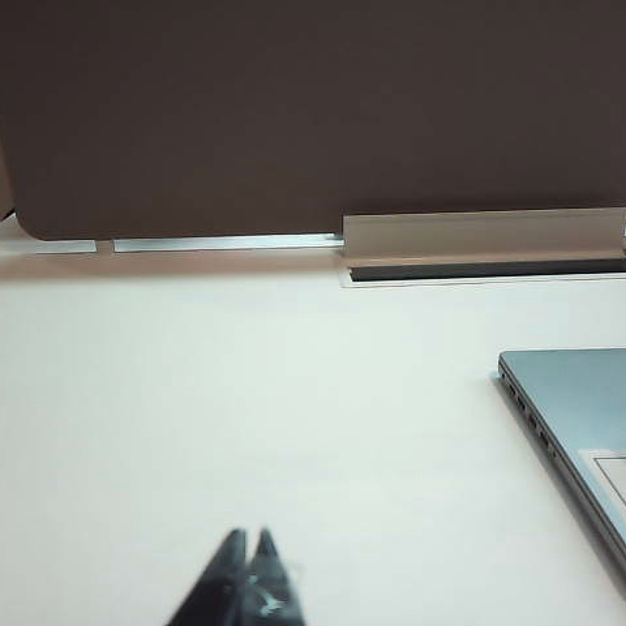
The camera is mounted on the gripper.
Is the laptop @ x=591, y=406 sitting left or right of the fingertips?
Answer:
Right, that's it.
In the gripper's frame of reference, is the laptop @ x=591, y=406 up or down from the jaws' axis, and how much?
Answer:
It's 176 mm down.
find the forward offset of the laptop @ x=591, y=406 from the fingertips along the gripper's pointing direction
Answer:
Close to 267 mm.
